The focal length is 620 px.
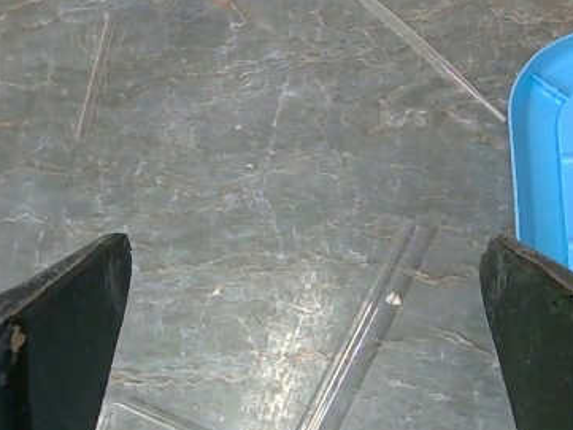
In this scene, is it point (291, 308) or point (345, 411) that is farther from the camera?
point (291, 308)

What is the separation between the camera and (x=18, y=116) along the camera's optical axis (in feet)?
1.40

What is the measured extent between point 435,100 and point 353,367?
147mm

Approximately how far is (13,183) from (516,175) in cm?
31.5

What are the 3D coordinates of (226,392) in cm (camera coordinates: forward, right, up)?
(33.7, -3.2, -9.4)

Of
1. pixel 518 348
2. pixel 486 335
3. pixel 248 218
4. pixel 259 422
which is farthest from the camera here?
pixel 248 218

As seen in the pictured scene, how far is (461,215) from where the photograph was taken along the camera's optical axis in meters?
0.32

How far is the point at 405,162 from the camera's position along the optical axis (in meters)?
0.33

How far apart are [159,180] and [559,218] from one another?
0.23m

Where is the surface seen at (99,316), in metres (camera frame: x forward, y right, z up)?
(0.133, -0.039, -0.021)

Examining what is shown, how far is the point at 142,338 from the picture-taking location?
1.179 ft

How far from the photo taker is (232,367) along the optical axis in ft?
1.11

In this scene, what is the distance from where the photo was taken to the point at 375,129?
13.40 inches

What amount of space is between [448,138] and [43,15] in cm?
30.2

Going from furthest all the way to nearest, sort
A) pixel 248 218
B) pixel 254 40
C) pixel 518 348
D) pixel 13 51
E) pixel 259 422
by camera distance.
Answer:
1. pixel 13 51
2. pixel 254 40
3. pixel 248 218
4. pixel 259 422
5. pixel 518 348

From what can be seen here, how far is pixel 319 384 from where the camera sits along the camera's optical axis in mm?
321

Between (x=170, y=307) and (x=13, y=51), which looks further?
(x=13, y=51)

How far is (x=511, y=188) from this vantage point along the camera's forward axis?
31.1 centimetres

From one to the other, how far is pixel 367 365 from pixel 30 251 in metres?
0.22

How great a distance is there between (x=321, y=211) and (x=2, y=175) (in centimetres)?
22.4

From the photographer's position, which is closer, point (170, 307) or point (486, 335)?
point (486, 335)

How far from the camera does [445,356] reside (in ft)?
1.00

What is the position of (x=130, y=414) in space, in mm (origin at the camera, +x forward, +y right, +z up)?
(352, -85, -109)
